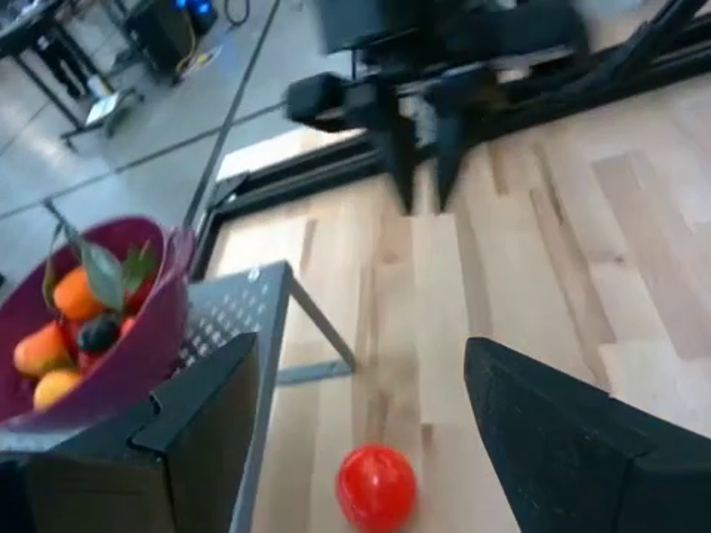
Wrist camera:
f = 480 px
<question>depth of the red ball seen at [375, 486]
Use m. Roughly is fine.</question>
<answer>about 0.31 m</answer>
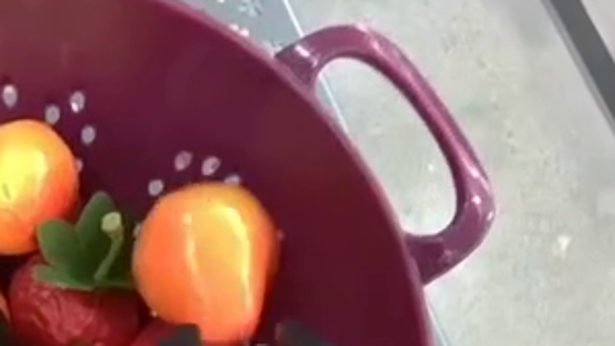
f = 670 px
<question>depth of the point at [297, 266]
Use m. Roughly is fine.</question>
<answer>about 0.14 m</answer>
